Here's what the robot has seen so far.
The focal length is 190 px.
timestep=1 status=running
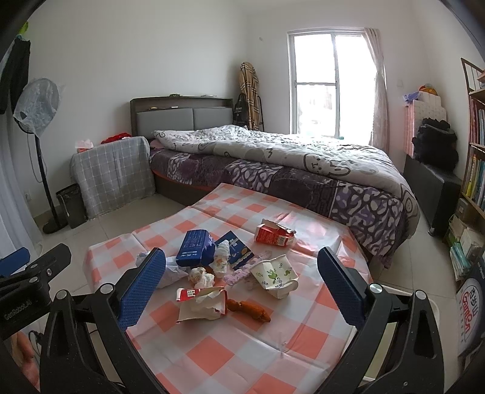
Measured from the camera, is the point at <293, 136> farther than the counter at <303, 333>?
Yes
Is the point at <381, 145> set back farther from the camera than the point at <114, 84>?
Yes
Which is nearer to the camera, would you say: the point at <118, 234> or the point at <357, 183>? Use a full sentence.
From the camera's viewpoint, the closer of the point at <118, 234> and the point at <357, 183> is the point at <357, 183>.
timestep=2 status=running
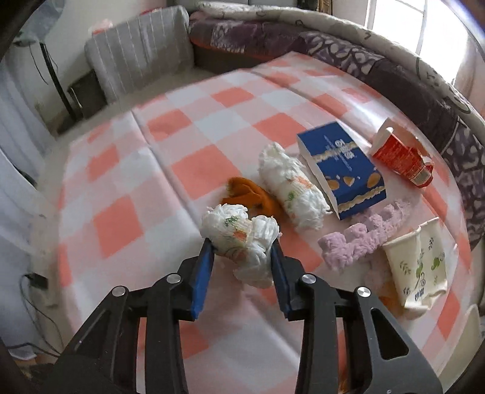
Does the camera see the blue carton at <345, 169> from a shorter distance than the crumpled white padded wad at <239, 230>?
No
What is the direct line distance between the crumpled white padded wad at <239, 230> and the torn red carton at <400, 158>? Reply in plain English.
Straight-line distance, the crumpled white padded wad at <239, 230> to the torn red carton at <400, 158>: 0.21 metres.
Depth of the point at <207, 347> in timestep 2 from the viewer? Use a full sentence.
The distance from the camera to the point at <207, 347> in timestep 2 is 0.10 metres.
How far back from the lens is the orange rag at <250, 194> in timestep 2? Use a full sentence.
The camera is separated from the orange rag at <250, 194> in timestep 2 by 0.15 metres.
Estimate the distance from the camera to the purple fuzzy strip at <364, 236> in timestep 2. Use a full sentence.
The estimated depth of the purple fuzzy strip at <364, 236> in timestep 2 from the camera is 0.12 metres.
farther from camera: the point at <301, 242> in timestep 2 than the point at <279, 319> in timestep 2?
Yes
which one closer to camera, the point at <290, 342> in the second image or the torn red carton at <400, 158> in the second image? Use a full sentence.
Comparing how far the point at <290, 342> in the second image and the torn red carton at <400, 158> in the second image are from the camera, the nearer is the point at <290, 342> in the second image.
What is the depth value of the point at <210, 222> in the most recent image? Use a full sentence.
Looking through the camera, the point at <210, 222> in the most recent image is about 0.11 metres away.
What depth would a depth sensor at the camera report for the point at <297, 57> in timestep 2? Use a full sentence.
From the lens, the point at <297, 57> in timestep 2 is about 0.40 metres away.
